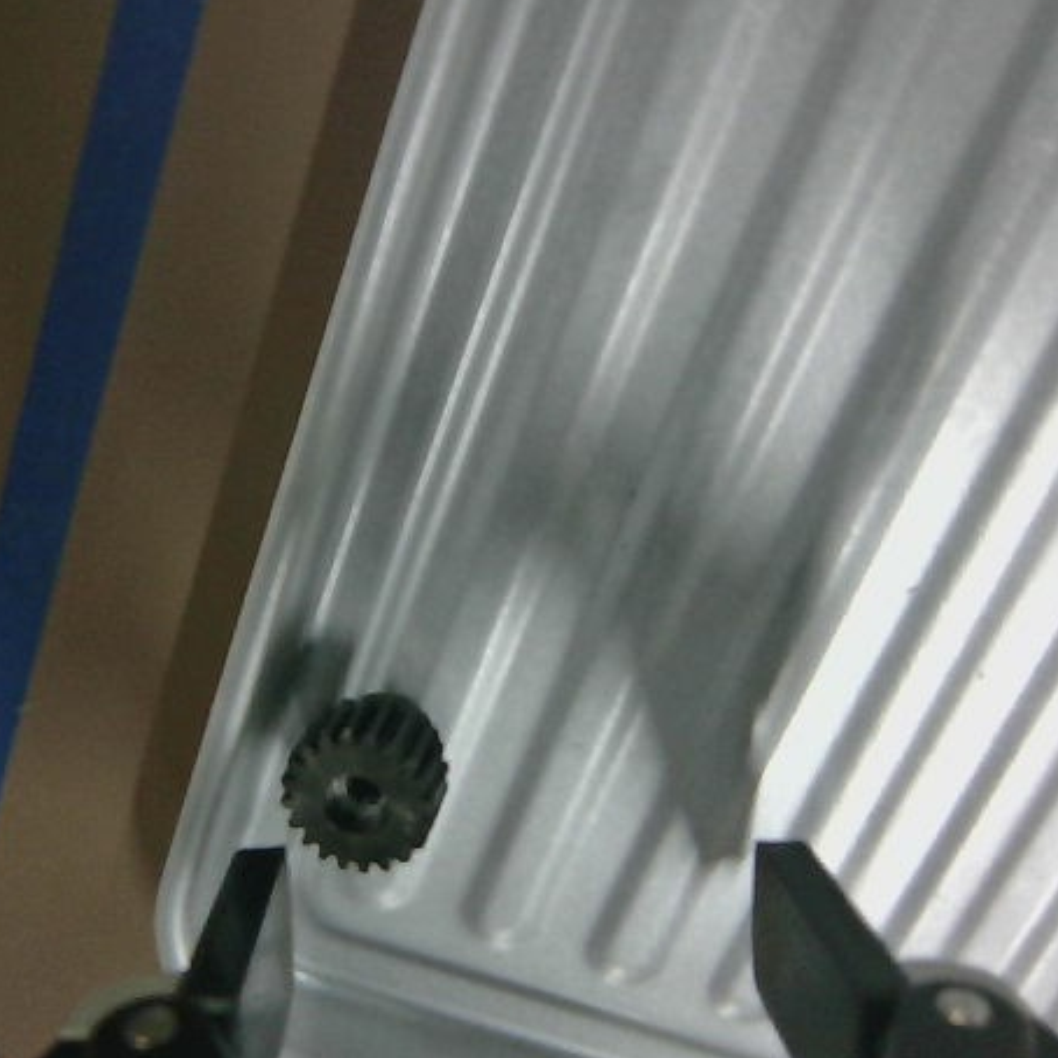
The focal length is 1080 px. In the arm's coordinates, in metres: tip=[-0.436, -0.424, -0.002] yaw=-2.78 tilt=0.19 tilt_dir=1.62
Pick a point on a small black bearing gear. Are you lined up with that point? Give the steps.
Small black bearing gear: pixel (369, 772)
Where the gripper would land: (520, 895)
Offset right in the image ≈ -0.020 m
Offset up in the image ≈ 0.028 m
Image right, in the arm's axes = (cos(yaw), sin(yaw)) = (cos(-2.78), sin(-2.78)) = (-0.935, -0.354)
Image up, in the arm's axes = (-sin(yaw), cos(yaw)) = (0.354, -0.935)
Move = offset right · image right + offset up · image up = -0.020 · (-0.935, -0.354) + 0.028 · (0.354, -0.935) = (0.029, -0.019) m
Target = tip + move = (-0.436, -0.424) + (0.029, -0.019) = (-0.407, -0.443) m
Length of the move = √(0.029² + (-0.019)²) = 0.035 m
Lined up (within 0.02 m)? 0.035 ≥ 0.02, so no
